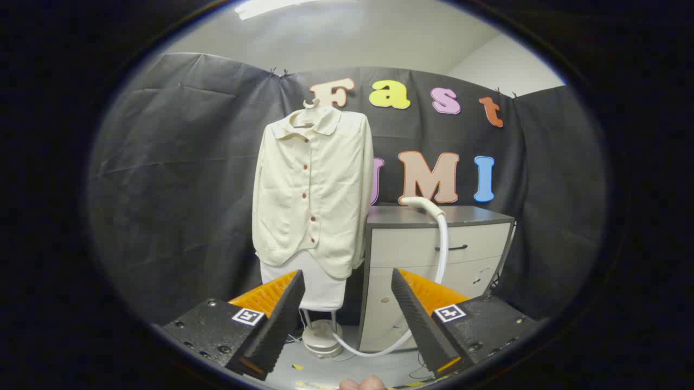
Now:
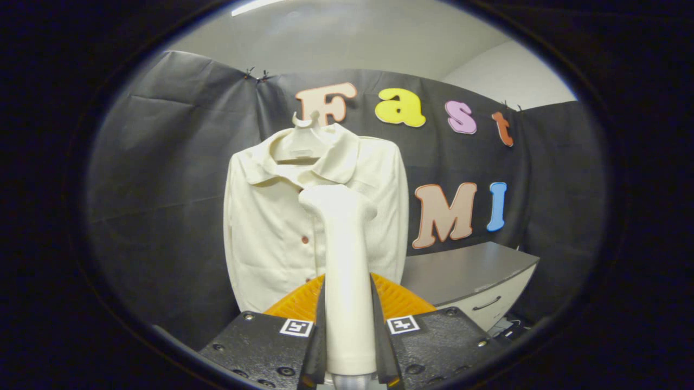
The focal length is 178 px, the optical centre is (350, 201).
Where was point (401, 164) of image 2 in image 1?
[367, 126]
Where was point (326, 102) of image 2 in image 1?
[332, 93]
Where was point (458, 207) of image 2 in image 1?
[440, 173]
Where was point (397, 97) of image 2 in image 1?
[387, 87]
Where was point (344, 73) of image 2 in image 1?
[347, 70]
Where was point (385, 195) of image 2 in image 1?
[352, 141]
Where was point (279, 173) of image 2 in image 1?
[294, 131]
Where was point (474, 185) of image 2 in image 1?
[455, 155]
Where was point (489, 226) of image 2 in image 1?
[476, 196]
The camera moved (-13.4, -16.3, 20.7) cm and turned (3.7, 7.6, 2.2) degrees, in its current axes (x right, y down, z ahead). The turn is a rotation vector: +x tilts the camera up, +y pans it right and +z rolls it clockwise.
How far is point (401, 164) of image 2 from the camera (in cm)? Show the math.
In image 1: (367, 126)
Lens distortion: too large to triangulate
Depth ≈ 35.6 cm
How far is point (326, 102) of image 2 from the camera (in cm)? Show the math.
In image 1: (332, 93)
Lens distortion: too large to triangulate
Depth ≈ 64.5 cm
